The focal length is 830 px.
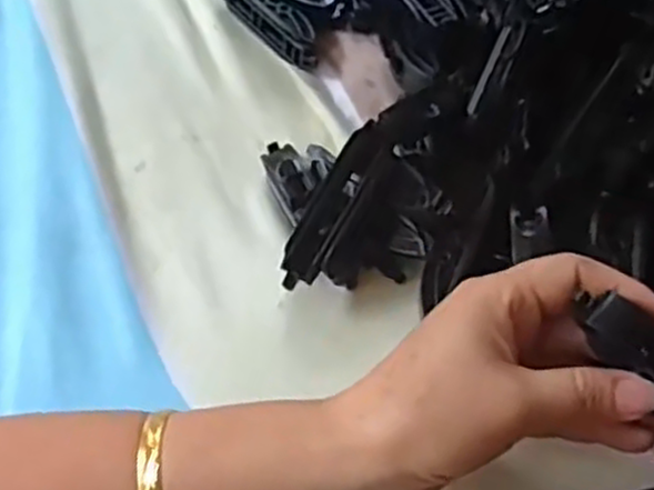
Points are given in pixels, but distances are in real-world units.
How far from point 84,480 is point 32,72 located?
0.255m

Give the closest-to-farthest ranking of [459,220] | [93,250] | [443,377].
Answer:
[443,377], [459,220], [93,250]

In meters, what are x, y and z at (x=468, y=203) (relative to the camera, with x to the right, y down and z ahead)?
(0.061, -0.017, 0.359)

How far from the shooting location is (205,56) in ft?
1.499

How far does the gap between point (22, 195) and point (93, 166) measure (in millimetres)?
37

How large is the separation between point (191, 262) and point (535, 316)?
16.9 cm

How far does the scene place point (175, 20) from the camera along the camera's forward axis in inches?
18.58

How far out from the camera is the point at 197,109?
43.8cm

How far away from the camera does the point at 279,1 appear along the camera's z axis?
0.448 metres

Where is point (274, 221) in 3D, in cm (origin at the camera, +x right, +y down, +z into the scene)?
(-2.4, -1.0, 39.6)

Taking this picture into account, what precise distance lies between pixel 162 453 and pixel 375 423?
7.6 cm

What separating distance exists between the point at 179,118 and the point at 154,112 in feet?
0.043

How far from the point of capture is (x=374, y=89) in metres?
0.432

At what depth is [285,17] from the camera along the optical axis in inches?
17.43

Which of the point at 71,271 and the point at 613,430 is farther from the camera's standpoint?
the point at 71,271

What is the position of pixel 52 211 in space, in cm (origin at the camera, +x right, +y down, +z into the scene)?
(-13.2, -1.5, 40.9)

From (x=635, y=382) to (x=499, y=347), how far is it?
4.8cm

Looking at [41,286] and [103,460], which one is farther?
[41,286]

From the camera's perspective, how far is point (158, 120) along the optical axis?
1.431 ft

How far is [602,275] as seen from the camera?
0.953 feet

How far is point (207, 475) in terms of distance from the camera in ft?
0.912

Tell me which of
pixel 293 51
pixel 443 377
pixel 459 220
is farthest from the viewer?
pixel 293 51

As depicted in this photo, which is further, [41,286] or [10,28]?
[10,28]
